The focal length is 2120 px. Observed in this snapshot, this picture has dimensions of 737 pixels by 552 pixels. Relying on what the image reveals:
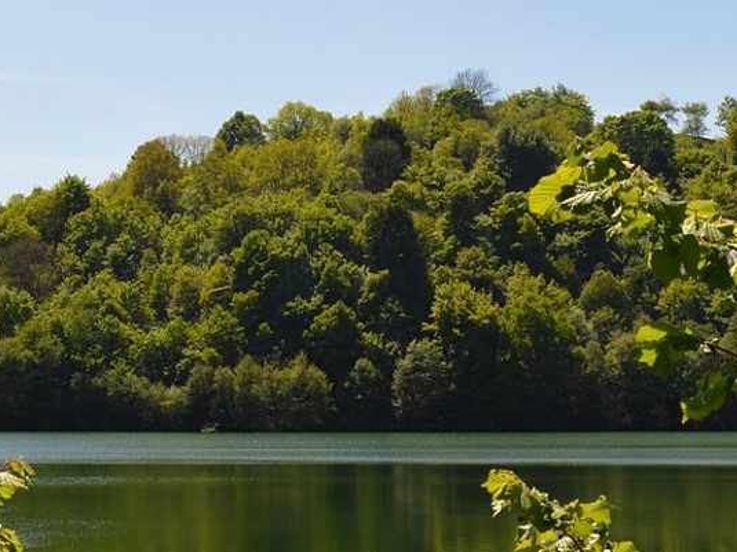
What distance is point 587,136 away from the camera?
10.7ft

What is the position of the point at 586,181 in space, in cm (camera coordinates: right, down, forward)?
(32, -14, 316)

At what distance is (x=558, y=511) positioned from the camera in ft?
17.6

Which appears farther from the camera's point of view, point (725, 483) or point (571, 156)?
point (725, 483)

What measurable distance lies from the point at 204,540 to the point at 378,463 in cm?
2808

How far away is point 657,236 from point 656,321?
0.46 feet

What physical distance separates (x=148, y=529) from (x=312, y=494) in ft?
32.5

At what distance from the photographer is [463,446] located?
249 ft

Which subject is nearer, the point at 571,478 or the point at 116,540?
the point at 116,540

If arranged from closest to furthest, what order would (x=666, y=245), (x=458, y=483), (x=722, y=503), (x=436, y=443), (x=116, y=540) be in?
(x=666, y=245) < (x=116, y=540) < (x=722, y=503) < (x=458, y=483) < (x=436, y=443)

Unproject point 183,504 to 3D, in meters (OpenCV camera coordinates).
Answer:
(-3.61, 4.46, 41.22)

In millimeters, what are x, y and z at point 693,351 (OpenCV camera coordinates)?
(488, 114, 3220)

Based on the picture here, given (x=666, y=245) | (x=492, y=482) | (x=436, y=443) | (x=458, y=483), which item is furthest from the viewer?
(x=436, y=443)

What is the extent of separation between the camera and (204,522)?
119 ft

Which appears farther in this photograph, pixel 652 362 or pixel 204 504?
pixel 204 504

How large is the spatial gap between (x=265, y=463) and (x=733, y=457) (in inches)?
554

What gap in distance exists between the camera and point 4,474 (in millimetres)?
3988

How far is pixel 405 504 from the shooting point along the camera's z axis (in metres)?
41.0

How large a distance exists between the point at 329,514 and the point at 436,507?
93.0 inches

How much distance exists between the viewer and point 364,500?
42.5 meters

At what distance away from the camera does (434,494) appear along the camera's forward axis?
144 ft

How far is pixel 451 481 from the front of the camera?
49424 mm

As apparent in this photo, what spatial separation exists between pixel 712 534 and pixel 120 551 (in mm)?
9308
